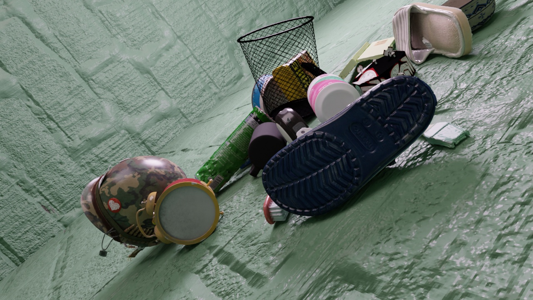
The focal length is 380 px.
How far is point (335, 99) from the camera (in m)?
0.736
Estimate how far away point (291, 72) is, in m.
1.038
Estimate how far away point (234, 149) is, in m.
0.857
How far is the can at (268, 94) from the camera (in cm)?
111.8
